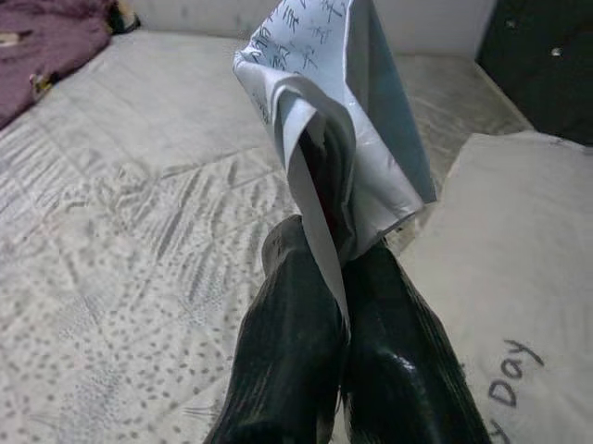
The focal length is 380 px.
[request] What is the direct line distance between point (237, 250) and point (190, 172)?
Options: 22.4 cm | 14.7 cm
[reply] 22.4 cm
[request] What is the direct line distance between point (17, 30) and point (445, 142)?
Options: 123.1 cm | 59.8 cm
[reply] 123.1 cm
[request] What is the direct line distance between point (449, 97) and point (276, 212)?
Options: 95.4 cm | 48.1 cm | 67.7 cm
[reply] 67.7 cm
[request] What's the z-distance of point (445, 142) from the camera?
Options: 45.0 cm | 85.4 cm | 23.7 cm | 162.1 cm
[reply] 85.4 cm
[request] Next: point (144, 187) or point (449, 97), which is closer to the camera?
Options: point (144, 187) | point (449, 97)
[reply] point (144, 187)
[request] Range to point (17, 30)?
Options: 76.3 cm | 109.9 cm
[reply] 109.9 cm
